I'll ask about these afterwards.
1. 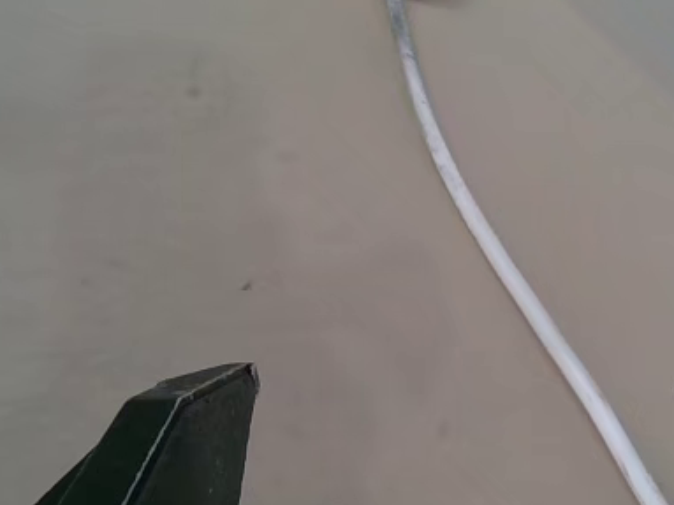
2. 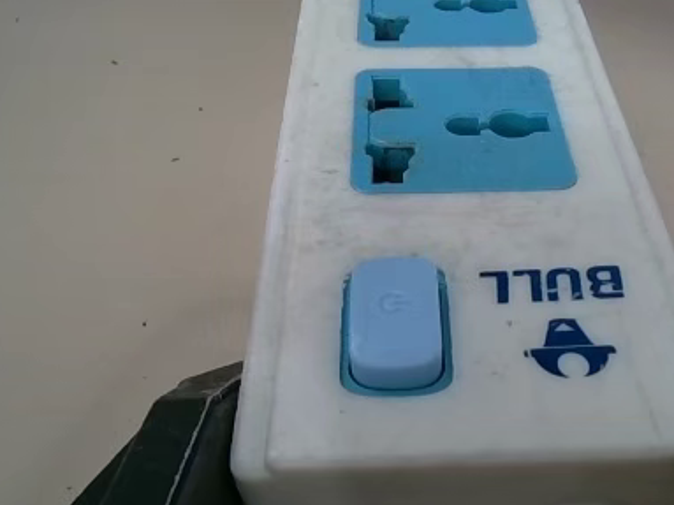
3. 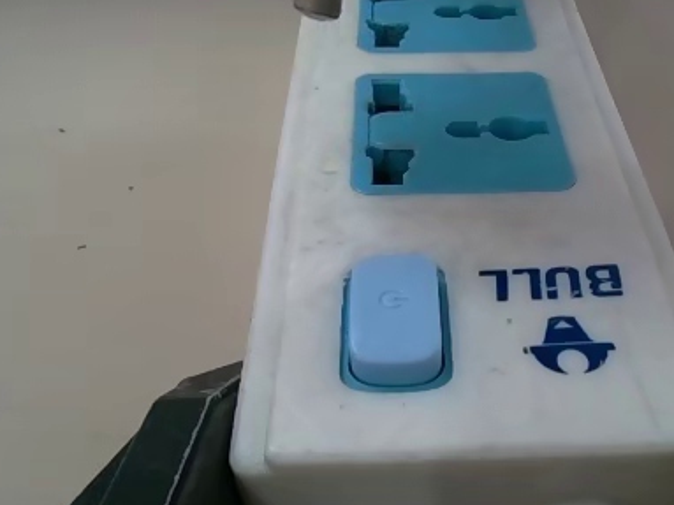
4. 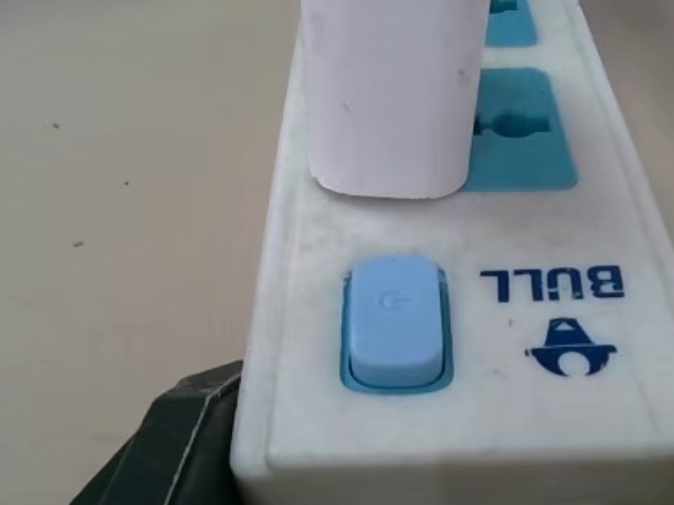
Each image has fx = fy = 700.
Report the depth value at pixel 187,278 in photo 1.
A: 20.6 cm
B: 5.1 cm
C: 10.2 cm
A
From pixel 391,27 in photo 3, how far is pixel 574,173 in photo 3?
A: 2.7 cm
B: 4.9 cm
B
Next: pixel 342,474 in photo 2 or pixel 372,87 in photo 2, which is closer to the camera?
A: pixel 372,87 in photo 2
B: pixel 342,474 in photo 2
B
